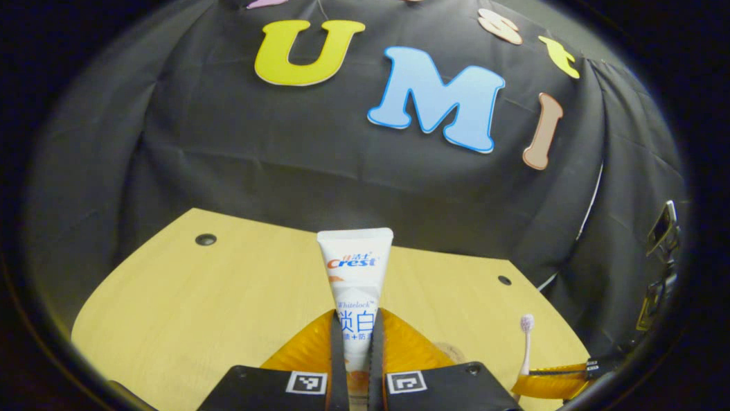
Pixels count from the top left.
[INFO] point column 340, row 366 distance from lens: 7.4 centimeters
[INFO] point column 386, row 318 / point column 309, row 340 distance: 5.2 centimeters
[INFO] point column 330, row 265 camera distance: 11.0 centimeters
